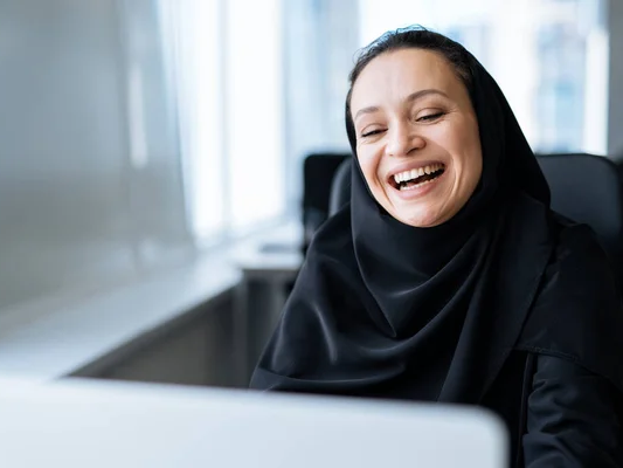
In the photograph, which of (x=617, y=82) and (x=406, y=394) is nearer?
(x=406, y=394)

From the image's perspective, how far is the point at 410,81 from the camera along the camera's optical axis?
4.23 ft

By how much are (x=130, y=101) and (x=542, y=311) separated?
1641mm

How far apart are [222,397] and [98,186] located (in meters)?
1.92

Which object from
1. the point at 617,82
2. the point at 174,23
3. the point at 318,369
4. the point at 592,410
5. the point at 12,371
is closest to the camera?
the point at 592,410

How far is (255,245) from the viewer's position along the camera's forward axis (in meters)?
3.56

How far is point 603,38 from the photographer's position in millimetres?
5434

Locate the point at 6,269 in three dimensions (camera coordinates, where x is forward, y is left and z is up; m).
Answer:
(2.01, 0.69, -0.08)

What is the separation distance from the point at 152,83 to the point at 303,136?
2.21m

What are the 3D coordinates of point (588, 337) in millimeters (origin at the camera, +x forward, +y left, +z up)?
(1193, -374, -139)

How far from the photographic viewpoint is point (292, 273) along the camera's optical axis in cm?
266

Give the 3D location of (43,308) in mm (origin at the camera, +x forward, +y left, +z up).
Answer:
(2193, 660, -183)

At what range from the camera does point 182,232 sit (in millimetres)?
3064

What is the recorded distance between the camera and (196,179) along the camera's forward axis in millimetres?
3234

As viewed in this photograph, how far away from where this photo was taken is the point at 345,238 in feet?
4.84

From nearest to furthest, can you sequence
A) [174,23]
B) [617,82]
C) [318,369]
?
[318,369] → [174,23] → [617,82]

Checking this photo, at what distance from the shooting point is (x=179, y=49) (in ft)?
9.58

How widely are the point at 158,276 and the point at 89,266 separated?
45 centimetres

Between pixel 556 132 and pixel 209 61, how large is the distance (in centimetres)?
306

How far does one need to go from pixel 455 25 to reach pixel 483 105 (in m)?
4.57

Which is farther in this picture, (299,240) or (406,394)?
(299,240)

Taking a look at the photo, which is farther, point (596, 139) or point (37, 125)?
point (596, 139)

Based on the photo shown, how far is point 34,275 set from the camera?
2.13 meters
